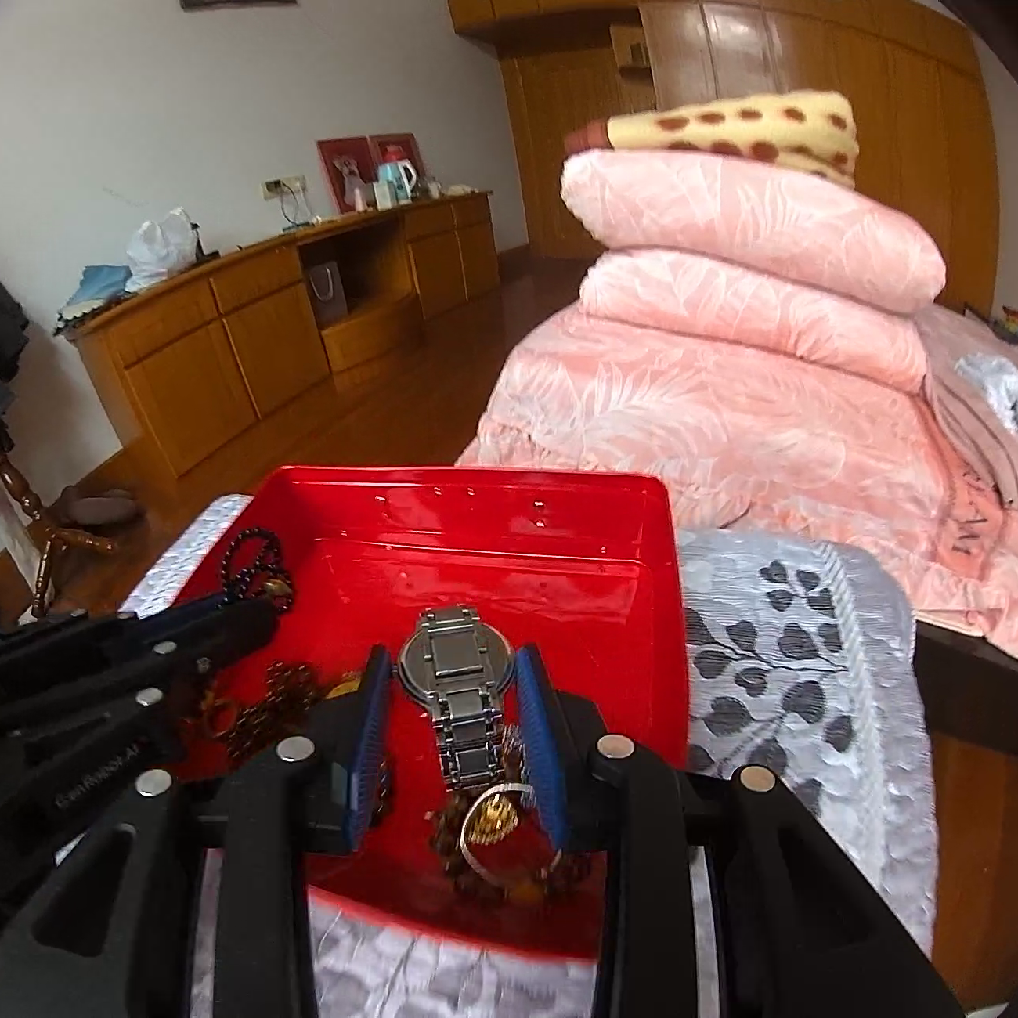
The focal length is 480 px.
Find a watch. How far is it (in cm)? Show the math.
Position in the image: (455, 662)
Endpoints: (411, 697), (502, 697)
Apparent size = 502 - 411 = 91 px
Actual size ≈ 2.2 cm
Depth = focal length · actual size / apparent size = 480 · 2.2 / 91 = 11.6 cm
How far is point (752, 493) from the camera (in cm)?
53.5
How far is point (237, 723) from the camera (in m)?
0.231
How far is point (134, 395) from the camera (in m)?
1.192
